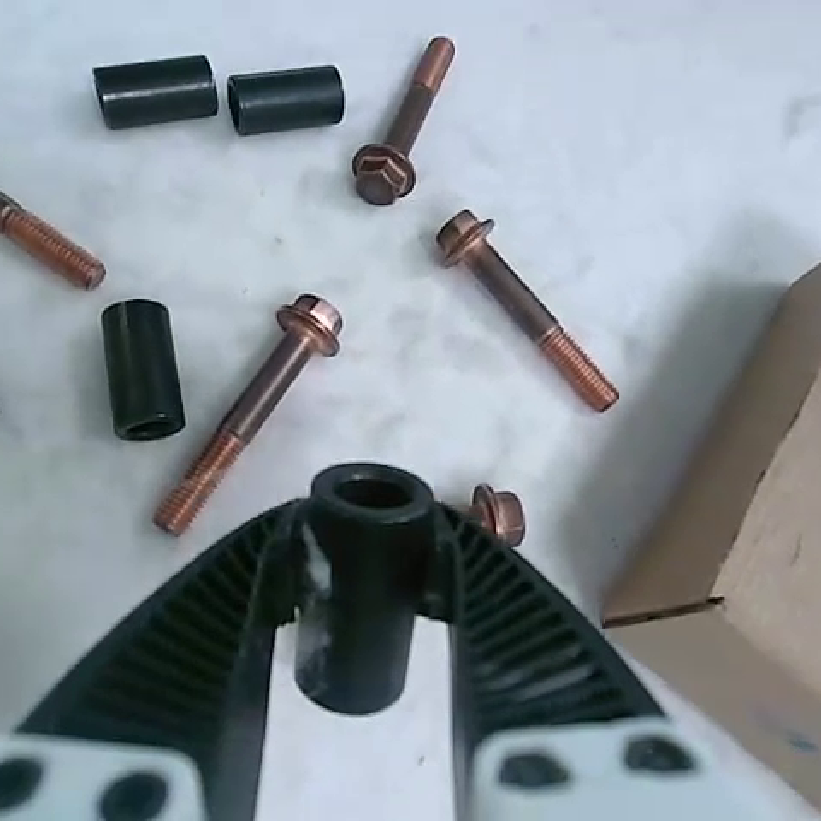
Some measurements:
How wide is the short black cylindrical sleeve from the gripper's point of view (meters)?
0.019 m
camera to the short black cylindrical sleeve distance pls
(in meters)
0.119 m
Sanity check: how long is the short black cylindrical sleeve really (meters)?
0.041 m
